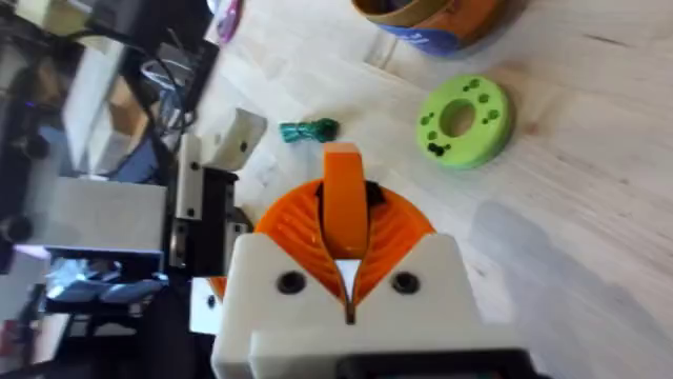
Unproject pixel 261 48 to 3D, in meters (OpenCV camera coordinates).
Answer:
(-0.153, -0.259, 0.736)

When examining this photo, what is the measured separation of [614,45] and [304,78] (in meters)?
0.407

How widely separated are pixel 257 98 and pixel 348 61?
0.710ft

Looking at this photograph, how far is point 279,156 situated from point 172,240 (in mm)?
282

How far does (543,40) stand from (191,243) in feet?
1.213

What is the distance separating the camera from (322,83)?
568 millimetres

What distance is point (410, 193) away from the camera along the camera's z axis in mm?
407

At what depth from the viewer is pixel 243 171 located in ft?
2.124

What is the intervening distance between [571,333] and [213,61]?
835 millimetres

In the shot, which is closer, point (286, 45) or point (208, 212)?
point (208, 212)

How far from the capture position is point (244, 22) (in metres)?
0.828

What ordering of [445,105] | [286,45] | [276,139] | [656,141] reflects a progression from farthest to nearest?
1. [286,45]
2. [276,139]
3. [445,105]
4. [656,141]

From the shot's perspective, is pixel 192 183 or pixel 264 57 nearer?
pixel 192 183

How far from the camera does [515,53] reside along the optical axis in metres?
0.375

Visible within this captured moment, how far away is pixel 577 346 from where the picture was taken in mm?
272

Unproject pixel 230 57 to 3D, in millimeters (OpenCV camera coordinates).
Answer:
(-236, -272, 823)

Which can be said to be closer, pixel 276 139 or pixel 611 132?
pixel 611 132

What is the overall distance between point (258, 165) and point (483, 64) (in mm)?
372

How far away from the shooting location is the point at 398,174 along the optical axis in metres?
0.425

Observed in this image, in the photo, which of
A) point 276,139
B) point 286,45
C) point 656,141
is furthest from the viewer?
point 286,45

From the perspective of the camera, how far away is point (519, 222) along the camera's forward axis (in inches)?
12.75

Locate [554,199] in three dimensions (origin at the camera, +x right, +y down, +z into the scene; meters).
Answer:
(0.173, 0.012, 0.311)

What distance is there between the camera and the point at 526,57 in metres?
0.367
